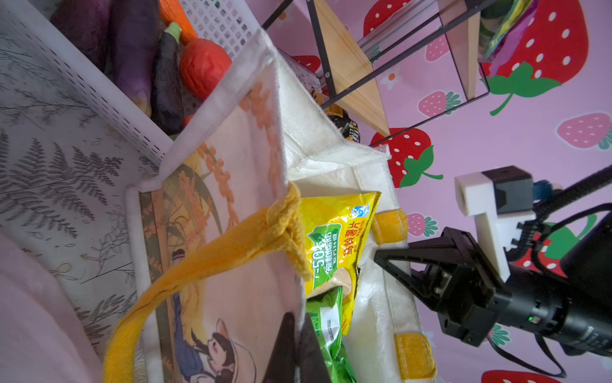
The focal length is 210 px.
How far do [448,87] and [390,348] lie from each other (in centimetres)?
61.2

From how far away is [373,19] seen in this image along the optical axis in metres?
0.605

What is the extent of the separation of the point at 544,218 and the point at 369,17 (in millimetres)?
641

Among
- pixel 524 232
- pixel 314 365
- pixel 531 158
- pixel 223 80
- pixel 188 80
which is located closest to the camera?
pixel 314 365

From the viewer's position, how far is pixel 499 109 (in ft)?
1.656

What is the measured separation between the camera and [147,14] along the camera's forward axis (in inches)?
10.10

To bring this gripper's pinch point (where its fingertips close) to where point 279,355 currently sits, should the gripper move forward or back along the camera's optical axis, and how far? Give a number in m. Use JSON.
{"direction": "back", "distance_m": 0.025}

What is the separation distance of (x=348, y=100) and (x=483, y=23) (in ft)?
0.573

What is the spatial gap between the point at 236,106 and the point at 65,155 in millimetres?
228

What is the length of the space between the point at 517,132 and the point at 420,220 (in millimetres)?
282

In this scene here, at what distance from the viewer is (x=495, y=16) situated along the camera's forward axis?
244mm

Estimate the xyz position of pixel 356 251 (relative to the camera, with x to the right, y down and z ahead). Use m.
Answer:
(0.055, 0.044, 0.198)

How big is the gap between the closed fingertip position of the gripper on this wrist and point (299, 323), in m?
0.015

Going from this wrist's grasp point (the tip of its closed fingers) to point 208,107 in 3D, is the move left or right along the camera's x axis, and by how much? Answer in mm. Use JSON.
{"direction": "left", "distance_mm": 47}

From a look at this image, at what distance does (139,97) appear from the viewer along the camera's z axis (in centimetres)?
22.9

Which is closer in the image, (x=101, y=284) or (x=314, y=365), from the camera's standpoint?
(x=314, y=365)

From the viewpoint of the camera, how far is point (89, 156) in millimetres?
226

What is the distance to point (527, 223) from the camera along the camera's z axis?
183 mm

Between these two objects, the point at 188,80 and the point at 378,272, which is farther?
the point at 188,80

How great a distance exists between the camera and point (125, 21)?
23.4 centimetres

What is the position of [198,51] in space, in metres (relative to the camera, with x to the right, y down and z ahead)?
(-0.126, -0.178, 0.273)

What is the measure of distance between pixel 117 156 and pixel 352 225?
269mm

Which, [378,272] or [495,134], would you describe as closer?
[378,272]

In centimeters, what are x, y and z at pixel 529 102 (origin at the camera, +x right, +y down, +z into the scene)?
(51.5, -20.4, 47.5)

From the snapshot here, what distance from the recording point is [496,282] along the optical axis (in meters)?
0.188

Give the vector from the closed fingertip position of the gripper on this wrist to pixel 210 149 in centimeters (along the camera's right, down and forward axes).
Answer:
(-5.2, -8.0, 3.6)

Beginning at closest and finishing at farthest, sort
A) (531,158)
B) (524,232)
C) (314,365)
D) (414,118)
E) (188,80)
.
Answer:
(314,365)
(524,232)
(188,80)
(531,158)
(414,118)
